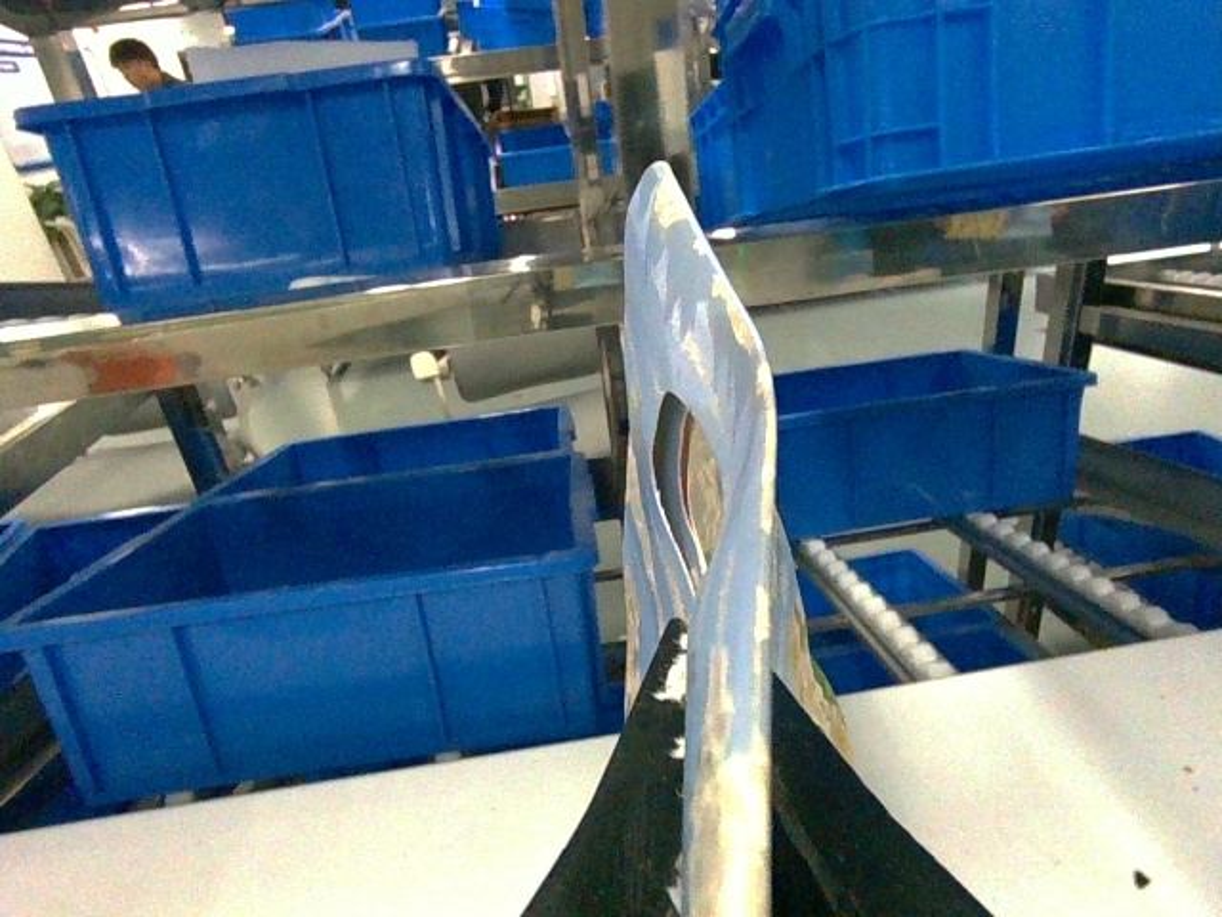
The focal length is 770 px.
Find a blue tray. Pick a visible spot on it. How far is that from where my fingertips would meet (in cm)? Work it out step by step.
Where the fingertips would meet: at (698, 649), depth ≈ 10.0 cm
Blue tray: at (316, 629), depth ≈ 59.4 cm
Forward = object depth − fingertip depth = 59.4 − 10.0 = 49.4 cm
Right of the fingertips ≈ -25.3 cm
Down from the fingertips ≈ 9.7 cm
Straight-line distance = √(forward² + right² + down²) = √(49.4² + (-25.3)² + 9.7²) = 56.3 cm
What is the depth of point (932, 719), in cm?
55.6
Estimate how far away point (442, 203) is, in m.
0.683
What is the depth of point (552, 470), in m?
0.911
